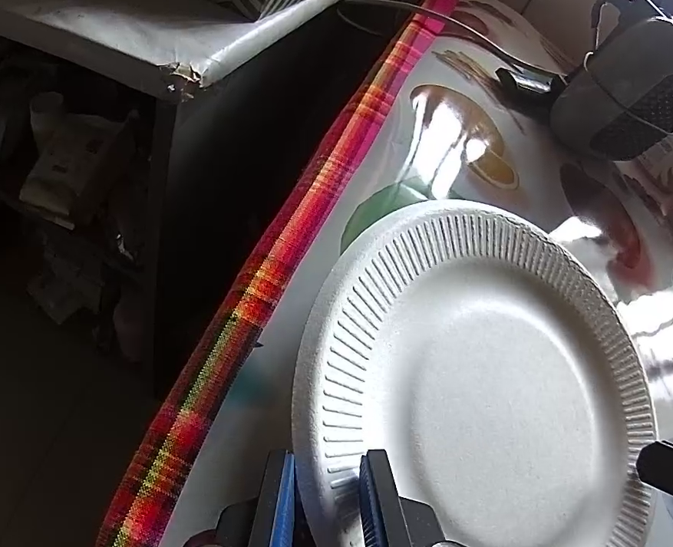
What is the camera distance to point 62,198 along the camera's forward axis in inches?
15.73

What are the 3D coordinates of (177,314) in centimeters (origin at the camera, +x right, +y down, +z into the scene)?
(-19.6, 4.7, 56.0)

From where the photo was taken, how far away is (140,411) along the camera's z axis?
26.96 inches

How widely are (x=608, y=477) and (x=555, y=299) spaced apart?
7.9 cm

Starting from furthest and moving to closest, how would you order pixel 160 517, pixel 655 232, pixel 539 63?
1. pixel 539 63
2. pixel 655 232
3. pixel 160 517

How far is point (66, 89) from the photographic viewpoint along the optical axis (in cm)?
44.0

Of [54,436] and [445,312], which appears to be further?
[54,436]

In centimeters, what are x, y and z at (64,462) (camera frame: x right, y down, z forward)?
(-42.4, 27.8, 59.7)

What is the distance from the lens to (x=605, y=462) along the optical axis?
163mm

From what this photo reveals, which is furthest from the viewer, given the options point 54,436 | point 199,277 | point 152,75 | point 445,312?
point 54,436

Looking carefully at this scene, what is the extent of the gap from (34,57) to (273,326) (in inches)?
21.88

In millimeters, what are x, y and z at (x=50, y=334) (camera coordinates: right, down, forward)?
(-483, 87, 687)

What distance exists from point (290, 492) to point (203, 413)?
45 millimetres

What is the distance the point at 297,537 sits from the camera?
121 millimetres

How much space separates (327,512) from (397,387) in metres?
0.050

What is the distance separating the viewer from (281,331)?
155 mm

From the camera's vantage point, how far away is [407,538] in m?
0.076

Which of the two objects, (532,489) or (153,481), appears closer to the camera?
(153,481)

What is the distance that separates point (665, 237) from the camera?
0.327m

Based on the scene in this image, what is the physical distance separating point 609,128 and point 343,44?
33.2 cm

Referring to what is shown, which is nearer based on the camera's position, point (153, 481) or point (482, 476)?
point (153, 481)

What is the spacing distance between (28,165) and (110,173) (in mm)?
110

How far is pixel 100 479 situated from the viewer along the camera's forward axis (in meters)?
0.607
